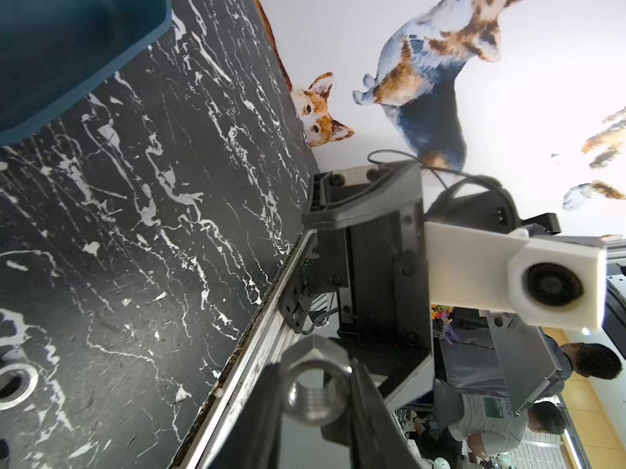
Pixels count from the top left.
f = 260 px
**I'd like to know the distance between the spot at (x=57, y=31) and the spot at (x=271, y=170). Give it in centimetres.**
The distance from the spot at (x=57, y=31) to the spot at (x=271, y=170) is 28.6 centimetres.

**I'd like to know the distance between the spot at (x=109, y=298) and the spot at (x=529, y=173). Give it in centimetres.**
The distance from the spot at (x=109, y=298) to the spot at (x=529, y=173) is 72.9 centimetres.

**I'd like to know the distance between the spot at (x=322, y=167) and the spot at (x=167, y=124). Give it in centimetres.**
The distance from the spot at (x=322, y=167) to the spot at (x=167, y=124) is 43.8 centimetres.

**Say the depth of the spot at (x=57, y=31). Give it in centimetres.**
The spot at (x=57, y=31) is at a depth of 21.5 centimetres.

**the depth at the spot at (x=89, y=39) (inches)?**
The camera is separated from the spot at (x=89, y=39) by 9.3 inches.

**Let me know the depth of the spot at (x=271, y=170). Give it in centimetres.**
From the viewpoint of this photo, the spot at (x=271, y=170) is 46.1 centimetres away.

